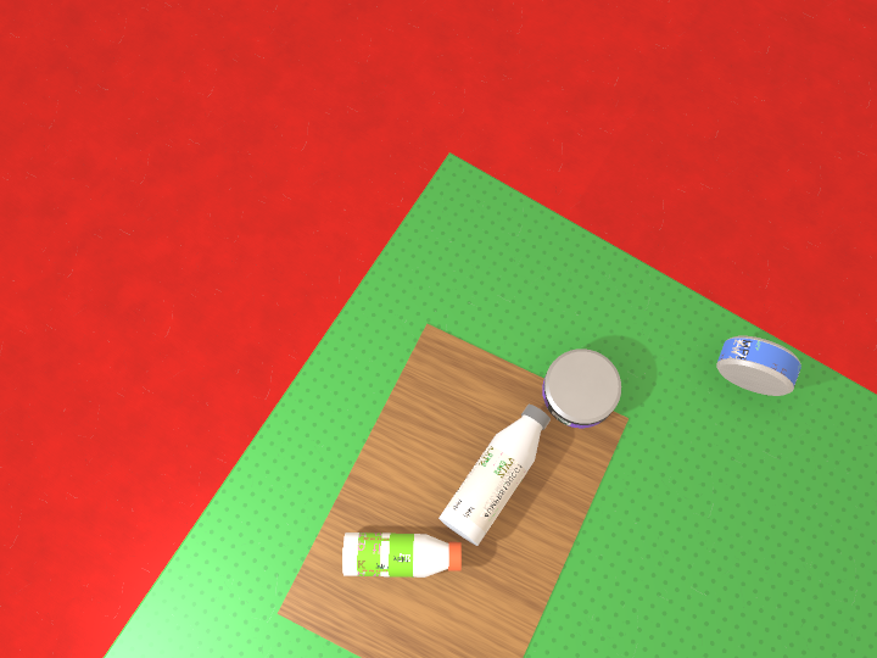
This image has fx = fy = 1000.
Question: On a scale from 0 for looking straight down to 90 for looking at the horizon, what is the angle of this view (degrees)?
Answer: 17

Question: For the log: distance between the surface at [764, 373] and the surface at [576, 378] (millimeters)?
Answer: 199

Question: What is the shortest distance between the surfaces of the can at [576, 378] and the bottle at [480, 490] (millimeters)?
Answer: 10

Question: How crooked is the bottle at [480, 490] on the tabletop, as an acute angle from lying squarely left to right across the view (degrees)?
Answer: 55

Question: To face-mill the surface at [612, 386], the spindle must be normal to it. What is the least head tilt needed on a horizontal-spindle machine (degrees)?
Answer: 87

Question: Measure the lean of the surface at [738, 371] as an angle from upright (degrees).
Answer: 1

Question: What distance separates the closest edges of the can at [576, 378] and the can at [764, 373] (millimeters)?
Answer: 109

